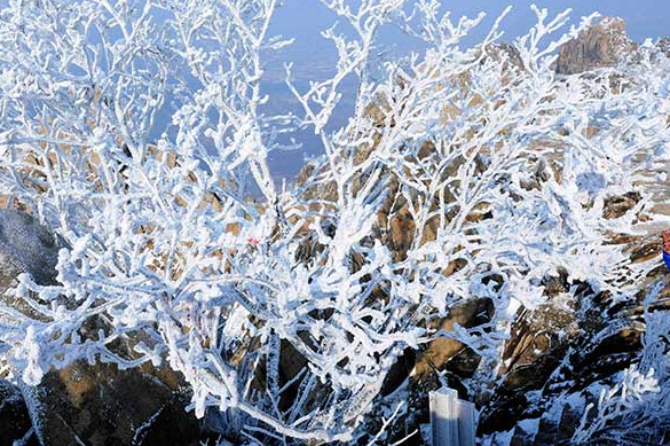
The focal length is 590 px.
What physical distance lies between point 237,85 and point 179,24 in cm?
84

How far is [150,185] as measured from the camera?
328 cm

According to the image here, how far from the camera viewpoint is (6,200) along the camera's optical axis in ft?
24.2

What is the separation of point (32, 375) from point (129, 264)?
677mm

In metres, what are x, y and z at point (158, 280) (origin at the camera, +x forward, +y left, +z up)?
(2.74, 0.83, -0.27)

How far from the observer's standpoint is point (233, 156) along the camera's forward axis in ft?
19.9

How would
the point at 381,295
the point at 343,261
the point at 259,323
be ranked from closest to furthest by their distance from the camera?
the point at 343,261
the point at 259,323
the point at 381,295

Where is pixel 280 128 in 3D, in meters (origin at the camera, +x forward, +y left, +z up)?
(5.11, 0.48, 0.83)

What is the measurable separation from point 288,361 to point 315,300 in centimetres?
331

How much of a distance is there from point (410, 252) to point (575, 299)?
2.87 metres

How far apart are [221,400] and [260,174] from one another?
6.48 feet

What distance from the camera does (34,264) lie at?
14.2ft

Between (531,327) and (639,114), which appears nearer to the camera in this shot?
(639,114)

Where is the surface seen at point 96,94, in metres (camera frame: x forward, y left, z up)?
(5.41, 2.25, 1.21)

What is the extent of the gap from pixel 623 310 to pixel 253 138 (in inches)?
175

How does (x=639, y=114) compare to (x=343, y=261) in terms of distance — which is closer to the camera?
(x=343, y=261)

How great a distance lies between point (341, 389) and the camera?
15.3 feet

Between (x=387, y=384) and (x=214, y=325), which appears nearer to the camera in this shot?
(x=214, y=325)

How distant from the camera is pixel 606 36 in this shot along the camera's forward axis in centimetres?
5813

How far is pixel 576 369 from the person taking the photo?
18.8 feet

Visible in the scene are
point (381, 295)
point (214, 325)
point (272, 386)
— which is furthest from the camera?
point (381, 295)

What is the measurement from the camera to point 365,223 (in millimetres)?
3061

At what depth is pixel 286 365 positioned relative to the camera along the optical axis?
20.5 ft
